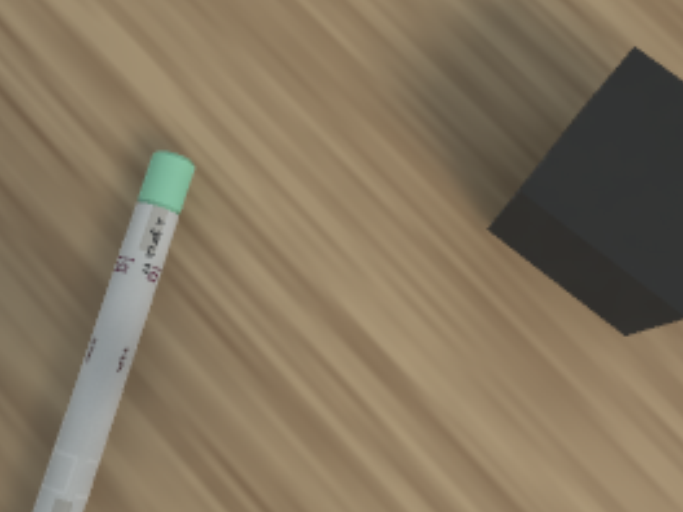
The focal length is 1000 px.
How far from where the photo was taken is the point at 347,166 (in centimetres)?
24.0

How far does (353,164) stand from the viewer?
0.241 m

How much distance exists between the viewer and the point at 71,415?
22.0cm

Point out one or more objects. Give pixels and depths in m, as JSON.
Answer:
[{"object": "pen", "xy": [94, 402], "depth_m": 0.220}, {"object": "block", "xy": [642, 197], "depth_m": 0.200}]

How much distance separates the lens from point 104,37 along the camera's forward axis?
0.244m

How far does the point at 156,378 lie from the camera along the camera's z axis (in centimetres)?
23.1

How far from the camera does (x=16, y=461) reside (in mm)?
227

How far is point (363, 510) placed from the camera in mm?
228
